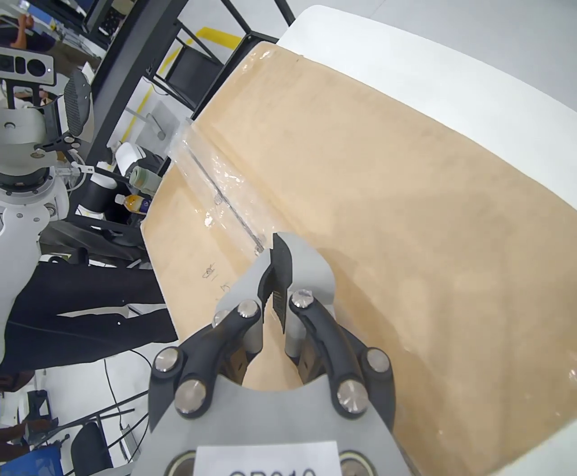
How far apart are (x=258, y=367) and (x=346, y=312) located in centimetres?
6.8

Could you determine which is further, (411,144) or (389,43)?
(389,43)

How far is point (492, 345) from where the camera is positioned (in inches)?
3.28

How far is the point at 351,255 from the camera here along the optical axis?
0.12 metres

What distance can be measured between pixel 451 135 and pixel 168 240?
0.779ft

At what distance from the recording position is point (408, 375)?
97 millimetres

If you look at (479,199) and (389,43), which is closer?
(479,199)

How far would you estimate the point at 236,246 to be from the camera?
0.547ft

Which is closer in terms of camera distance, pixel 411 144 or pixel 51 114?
pixel 411 144

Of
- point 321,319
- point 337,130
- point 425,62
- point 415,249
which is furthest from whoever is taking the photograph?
point 425,62

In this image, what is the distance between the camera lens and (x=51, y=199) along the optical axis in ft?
0.89

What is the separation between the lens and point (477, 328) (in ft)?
0.28

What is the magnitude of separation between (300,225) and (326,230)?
18 mm

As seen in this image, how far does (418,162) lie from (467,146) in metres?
0.02

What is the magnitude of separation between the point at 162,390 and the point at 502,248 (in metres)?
0.14

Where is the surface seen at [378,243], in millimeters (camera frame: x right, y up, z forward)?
(50, -2, 112)

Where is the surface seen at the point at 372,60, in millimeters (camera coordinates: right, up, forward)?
(140, 279, 310)

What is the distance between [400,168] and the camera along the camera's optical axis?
0.369 feet

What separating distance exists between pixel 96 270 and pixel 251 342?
846 mm

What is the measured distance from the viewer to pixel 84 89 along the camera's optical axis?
0.18 meters

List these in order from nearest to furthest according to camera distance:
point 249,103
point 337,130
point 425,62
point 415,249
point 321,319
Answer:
point 321,319
point 415,249
point 337,130
point 249,103
point 425,62

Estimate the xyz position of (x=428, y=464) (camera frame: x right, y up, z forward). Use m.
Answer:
(0.066, -0.099, 0.089)

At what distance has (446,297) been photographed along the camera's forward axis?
0.09 meters
